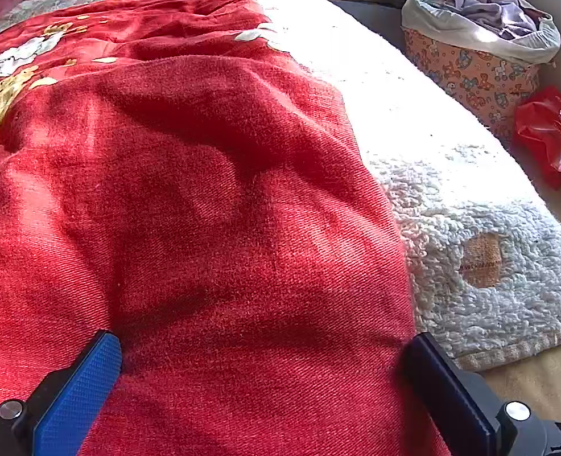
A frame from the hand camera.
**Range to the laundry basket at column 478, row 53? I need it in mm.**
870 millimetres.

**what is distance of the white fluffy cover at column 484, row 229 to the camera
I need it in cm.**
12.2 centimetres.

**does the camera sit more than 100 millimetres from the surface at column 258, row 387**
No.

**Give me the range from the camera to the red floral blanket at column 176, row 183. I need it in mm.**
113 millimetres.

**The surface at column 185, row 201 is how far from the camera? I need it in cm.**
11.1 centimetres.

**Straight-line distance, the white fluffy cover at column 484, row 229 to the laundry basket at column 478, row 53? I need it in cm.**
107.5 centimetres.

